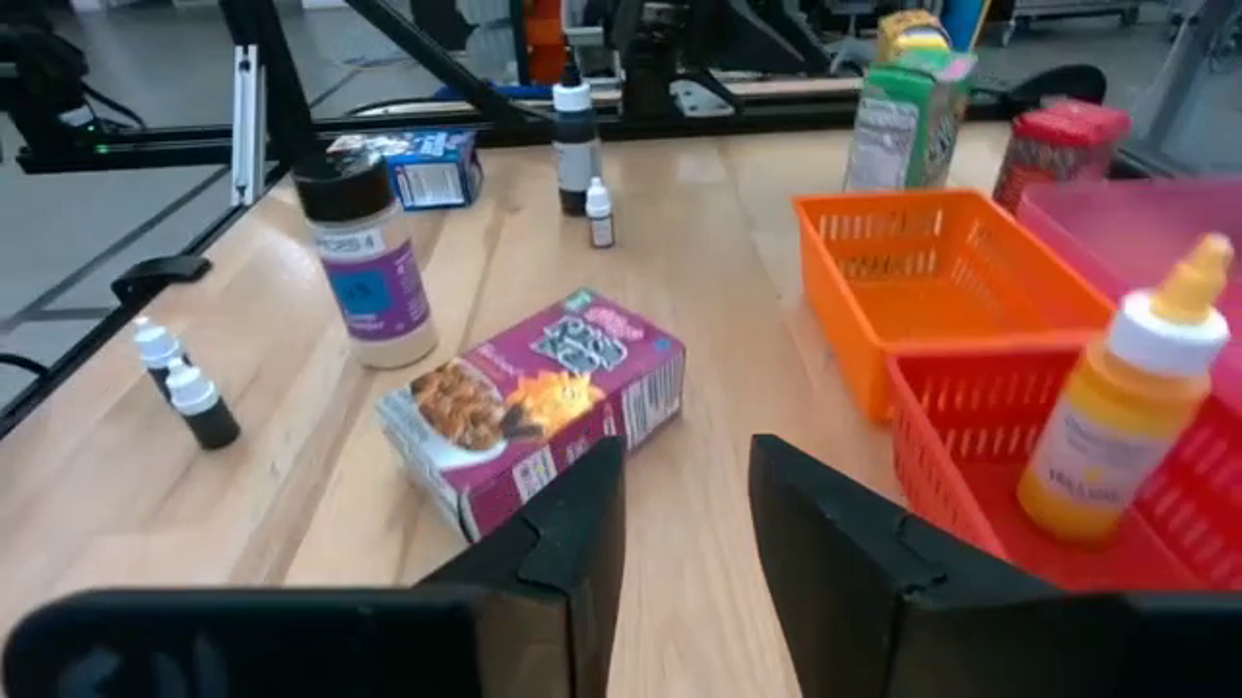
Q: how big is the yellow-capped bottle seen at (x=1114, y=419) lengthwise
[A] 11.7cm
[B] 24.8cm
A: A
Q: How far is the purple packet seen at (x=534, y=406) located from the yellow-capped bottle seen at (x=1114, y=419)?
[A] 28.8cm
[B] 14.5cm
[C] 20.4cm
[D] 40.6cm
A: C
